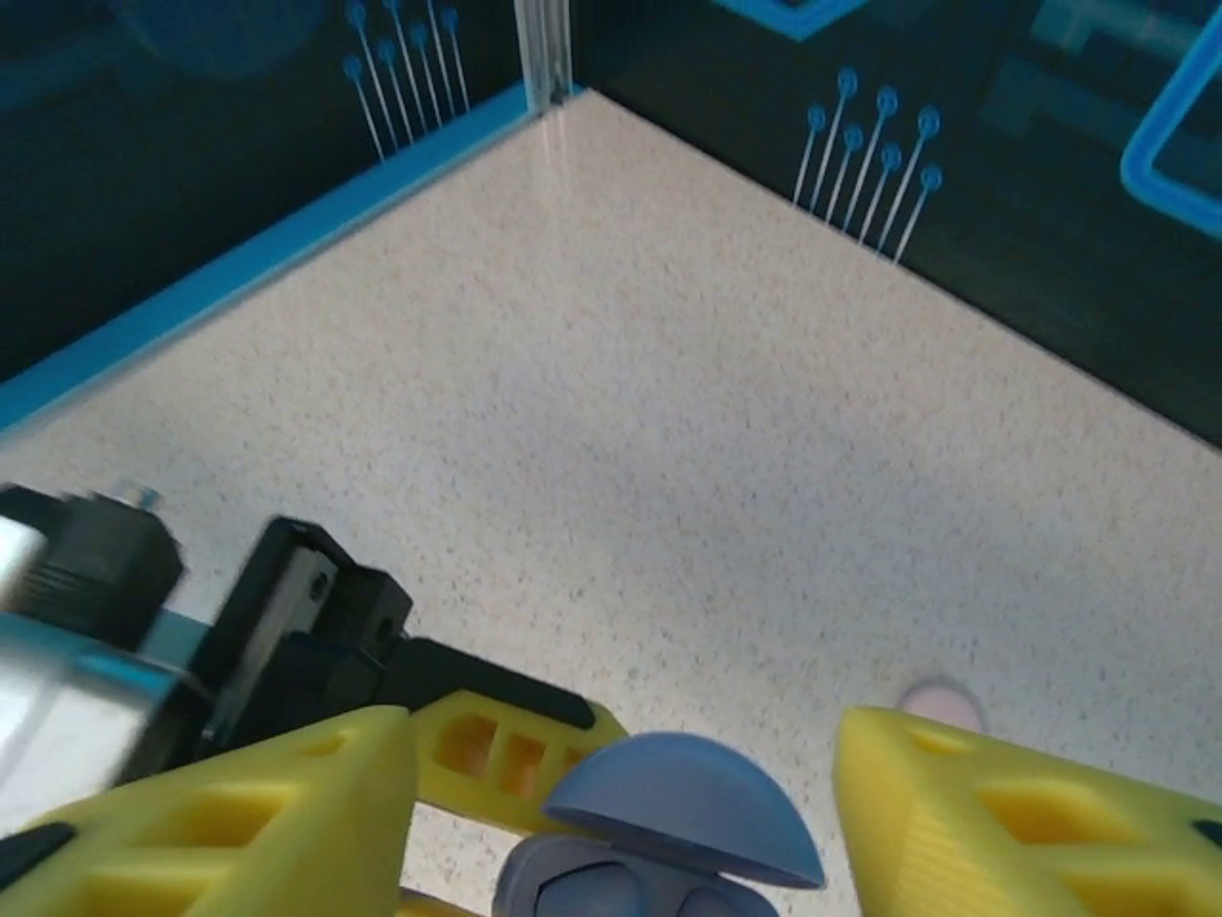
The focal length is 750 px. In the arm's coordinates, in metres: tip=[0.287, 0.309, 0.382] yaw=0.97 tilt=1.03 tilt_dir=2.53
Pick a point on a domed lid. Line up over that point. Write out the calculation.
Domed lid: pixel (676, 797)
Spot straight below the gripper: (623, 780)
Gap right in the picture ≈ 0.008 m
Gap up in the picture ≈ -0.002 m
Picture right, in the arm's axes = (cos(yaw), sin(yaw)) = (cos(0.97), sin(0.97)) = (0.565, 0.825)
Picture up, in the arm's axes = (-sin(yaw), cos(yaw)) = (-0.825, 0.565)
Move = gap right * picture right + gap up * picture up = 0.008 * (0.565, 0.825) + (-0.002) * (-0.825, 0.565) = (0.006, 0.005) m
Goal = tip + move = (0.287, 0.309) + (0.006, 0.005) = (0.293, 0.314) m
Distance to move = sqrt(0.006^2 + 0.005^2) = 0.008 m
Lined up before the move (within 0.02 m)? 0.008 < 0.02, so yes
